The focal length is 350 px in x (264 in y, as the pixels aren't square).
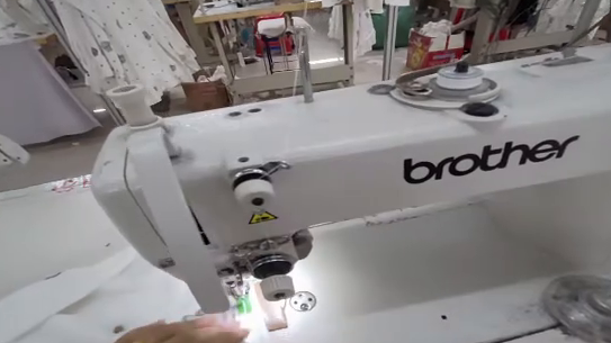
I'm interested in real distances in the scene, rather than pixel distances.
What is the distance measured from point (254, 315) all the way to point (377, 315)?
0.101m

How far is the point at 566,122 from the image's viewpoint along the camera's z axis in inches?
6.78

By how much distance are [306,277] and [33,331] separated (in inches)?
8.78

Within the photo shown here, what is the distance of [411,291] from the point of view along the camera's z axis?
304 millimetres

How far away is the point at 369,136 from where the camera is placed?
0.535 ft

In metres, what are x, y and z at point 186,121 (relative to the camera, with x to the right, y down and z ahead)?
(-0.062, -0.035, 0.182)

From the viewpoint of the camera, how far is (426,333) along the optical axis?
266 millimetres

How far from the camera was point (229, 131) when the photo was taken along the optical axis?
0.170m

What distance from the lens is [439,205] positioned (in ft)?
1.301

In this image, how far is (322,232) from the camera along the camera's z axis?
0.368m

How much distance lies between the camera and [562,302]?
0.273 m

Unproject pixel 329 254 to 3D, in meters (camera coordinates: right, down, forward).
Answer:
(0.022, 0.107, 0.342)

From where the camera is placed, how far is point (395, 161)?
0.164 meters

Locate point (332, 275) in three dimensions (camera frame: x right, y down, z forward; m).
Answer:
(0.024, 0.127, 0.322)

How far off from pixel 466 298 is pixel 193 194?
0.864 ft
